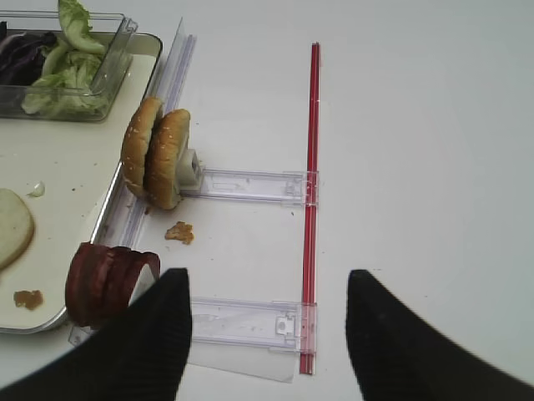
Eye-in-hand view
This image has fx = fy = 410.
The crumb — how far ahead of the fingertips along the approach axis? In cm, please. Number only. 23.5
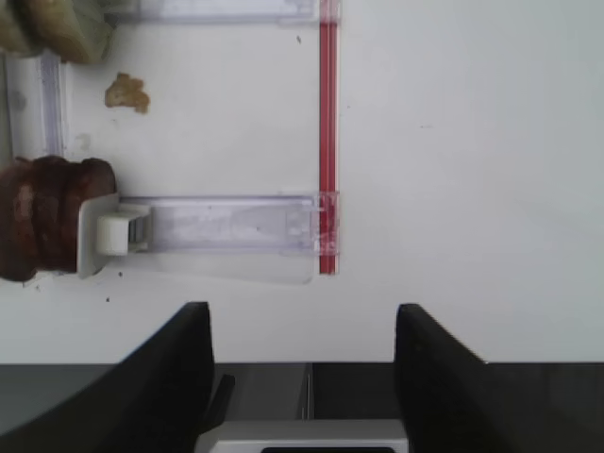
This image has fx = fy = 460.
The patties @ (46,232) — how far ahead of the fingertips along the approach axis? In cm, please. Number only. 11.0
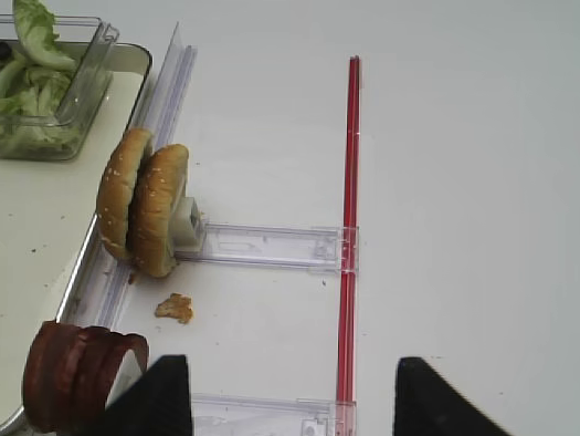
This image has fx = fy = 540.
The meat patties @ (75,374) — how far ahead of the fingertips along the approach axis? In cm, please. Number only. 14.4
